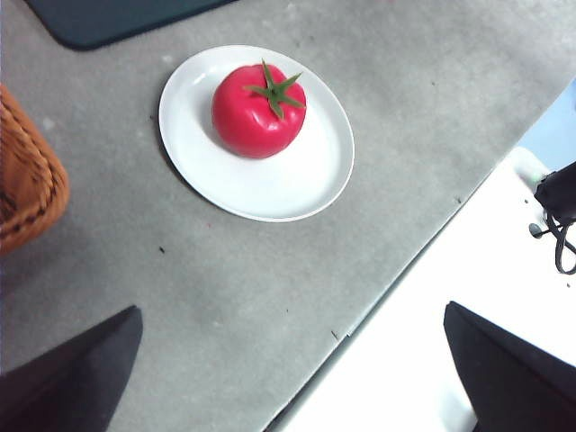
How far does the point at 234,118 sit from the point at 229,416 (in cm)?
22.8

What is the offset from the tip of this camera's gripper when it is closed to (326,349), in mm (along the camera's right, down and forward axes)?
(25, 82, 219)

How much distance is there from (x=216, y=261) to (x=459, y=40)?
1.569 feet

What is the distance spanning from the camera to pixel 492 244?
45.4 centimetres

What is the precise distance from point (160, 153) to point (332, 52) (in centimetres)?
24.5

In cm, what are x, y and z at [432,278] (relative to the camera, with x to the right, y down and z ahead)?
(13.7, 6.2, 40.8)

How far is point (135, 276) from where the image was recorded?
1.017 ft

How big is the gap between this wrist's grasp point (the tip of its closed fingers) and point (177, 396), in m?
0.21

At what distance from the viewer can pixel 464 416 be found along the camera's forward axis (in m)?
0.36

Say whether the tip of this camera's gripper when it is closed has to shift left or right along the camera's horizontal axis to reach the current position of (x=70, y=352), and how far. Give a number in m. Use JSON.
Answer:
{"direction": "left", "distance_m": 0.052}

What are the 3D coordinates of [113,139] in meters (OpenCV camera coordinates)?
(-0.152, -0.064, 0.344)

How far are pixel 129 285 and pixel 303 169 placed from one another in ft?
0.62

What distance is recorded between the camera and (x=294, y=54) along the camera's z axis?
45.6 cm

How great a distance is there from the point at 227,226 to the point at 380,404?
0.645ft

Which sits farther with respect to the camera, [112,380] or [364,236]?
[364,236]

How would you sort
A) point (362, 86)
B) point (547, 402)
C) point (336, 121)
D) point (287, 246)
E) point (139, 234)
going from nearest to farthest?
point (547, 402), point (139, 234), point (287, 246), point (336, 121), point (362, 86)

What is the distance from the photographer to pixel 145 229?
0.33 meters

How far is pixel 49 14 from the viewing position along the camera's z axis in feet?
1.17

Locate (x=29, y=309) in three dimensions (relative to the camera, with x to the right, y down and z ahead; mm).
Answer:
(-180, 63, 278)

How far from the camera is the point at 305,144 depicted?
410 mm

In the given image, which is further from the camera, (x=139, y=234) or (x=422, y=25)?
(x=422, y=25)

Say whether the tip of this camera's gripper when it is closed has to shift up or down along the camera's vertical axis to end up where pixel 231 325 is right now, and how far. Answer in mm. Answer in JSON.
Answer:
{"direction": "down", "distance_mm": 56}

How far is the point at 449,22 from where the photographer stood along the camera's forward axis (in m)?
0.59

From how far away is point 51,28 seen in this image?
35.4 cm

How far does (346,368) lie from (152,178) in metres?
0.23

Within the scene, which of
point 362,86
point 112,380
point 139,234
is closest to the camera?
point 112,380

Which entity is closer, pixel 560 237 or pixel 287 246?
pixel 287 246
